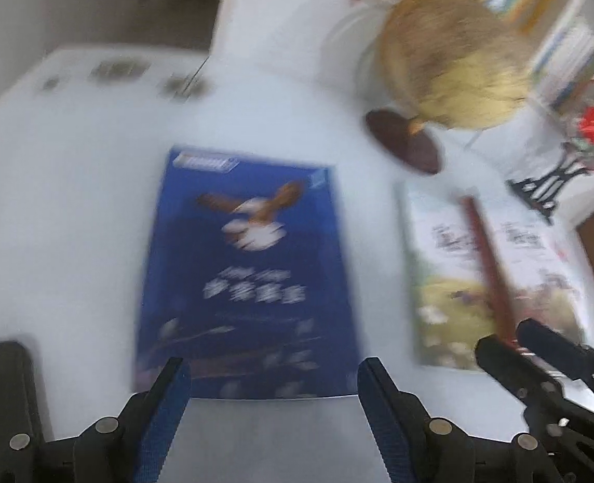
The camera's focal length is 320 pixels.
What depth does the camera see pixel [323, 143] at (inches)? Round it. Just the number. -> 15
whether pixel [516, 283] is farther from the viewer than pixel [198, 230]
Answer yes or no. -> yes
Depth to pixel [371, 22], please. Answer in inches. Round it. Just the number. -> 15
the depth at pixel [247, 404] (inches)? Round it. Just the number. -> 7
